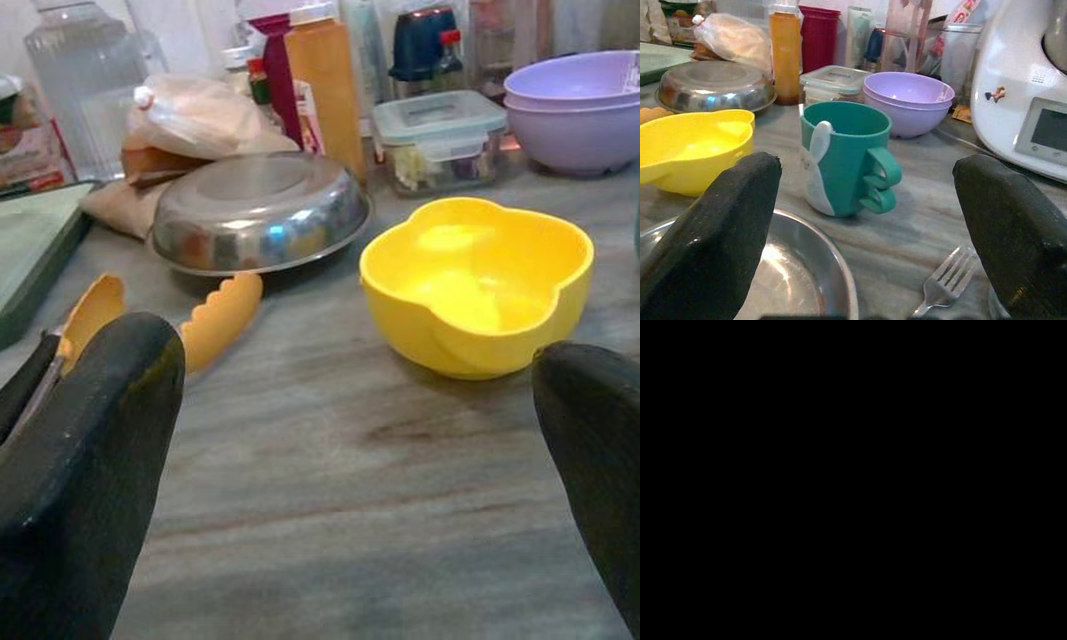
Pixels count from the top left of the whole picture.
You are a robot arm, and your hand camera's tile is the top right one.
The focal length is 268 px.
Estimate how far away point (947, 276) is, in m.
0.215
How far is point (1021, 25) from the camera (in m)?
0.411
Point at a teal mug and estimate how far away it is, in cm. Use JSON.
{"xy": [843, 156], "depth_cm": 21.0}
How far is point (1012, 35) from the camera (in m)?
0.410
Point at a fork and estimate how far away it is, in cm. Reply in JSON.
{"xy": [946, 275], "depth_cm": 21.5}
